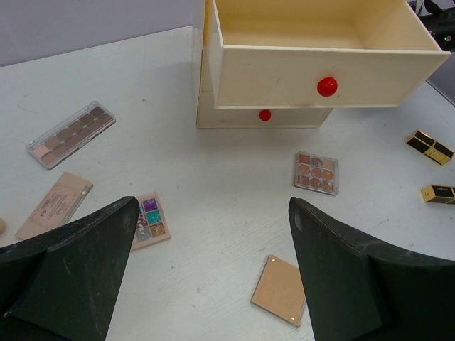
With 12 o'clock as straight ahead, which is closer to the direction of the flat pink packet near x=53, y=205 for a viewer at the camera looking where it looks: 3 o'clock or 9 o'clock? 9 o'clock
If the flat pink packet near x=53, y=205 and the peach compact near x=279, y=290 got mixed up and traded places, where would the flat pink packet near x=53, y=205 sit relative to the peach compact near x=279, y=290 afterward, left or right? right
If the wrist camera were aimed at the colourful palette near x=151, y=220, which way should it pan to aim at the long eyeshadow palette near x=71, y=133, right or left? left
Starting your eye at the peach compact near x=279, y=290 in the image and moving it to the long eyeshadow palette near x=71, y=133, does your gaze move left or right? left
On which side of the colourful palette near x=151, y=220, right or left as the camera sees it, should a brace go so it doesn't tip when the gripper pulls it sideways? right
